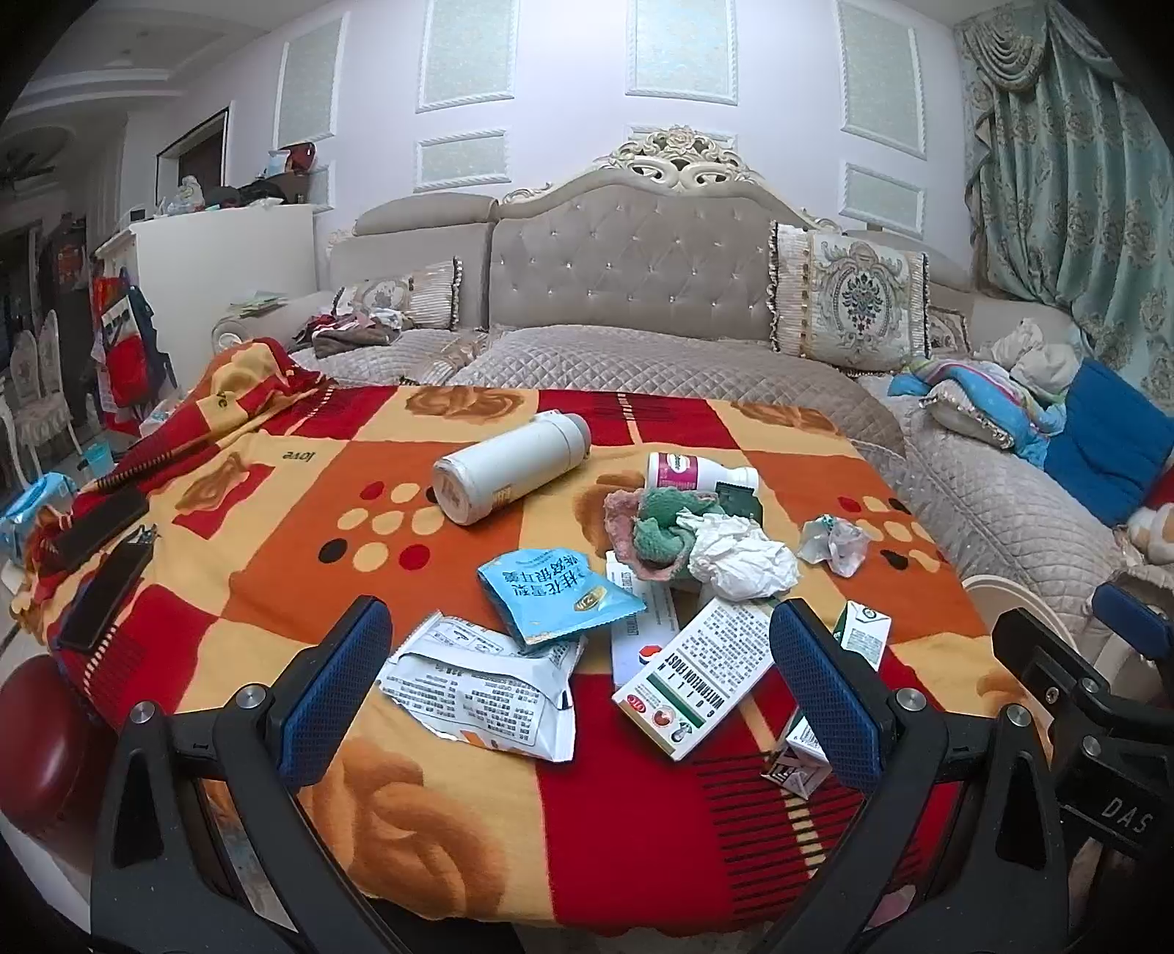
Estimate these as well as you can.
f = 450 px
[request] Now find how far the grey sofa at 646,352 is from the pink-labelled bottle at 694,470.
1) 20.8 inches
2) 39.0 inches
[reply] 2
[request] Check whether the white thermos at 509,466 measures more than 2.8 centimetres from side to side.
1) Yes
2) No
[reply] 1
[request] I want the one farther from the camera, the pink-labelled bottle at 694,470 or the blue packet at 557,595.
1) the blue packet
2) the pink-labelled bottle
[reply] 2
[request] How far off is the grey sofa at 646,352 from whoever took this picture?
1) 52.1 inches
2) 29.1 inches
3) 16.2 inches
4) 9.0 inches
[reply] 1
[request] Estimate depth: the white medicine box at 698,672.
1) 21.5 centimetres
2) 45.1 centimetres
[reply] 1
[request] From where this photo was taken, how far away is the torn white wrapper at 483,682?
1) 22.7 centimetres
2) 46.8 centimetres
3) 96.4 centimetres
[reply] 1
